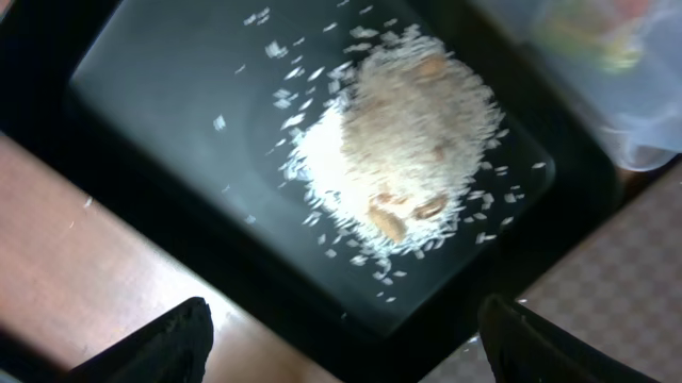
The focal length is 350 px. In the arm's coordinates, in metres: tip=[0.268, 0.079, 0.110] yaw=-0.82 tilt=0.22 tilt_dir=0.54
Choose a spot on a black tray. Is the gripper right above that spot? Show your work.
Black tray: pixel (157, 184)
Spot straight below the gripper: (333, 201)
Offset right in the image: about -0.104 m
Offset up in the image: about 0.009 m
Image right, in the arm's axes = (cos(yaw), sin(yaw)) = (cos(-0.82), sin(-0.82)) = (0.682, -0.731)
Image up, in the arm's axes = (-sin(yaw), cos(yaw)) = (0.731, 0.682)
Move = offset right * image right + offset up * image up = -0.104 * (0.682, -0.731) + 0.009 * (0.731, 0.682) = (-0.064, 0.082) m
Goal = tip + move = (0.268, 0.079) + (-0.064, 0.082) = (0.204, 0.161) m
Length of the move = sqrt((-0.064)^2 + 0.082^2) = 0.104 m
Lined up (within 0.02 m)? 0.104 >= 0.02, so no
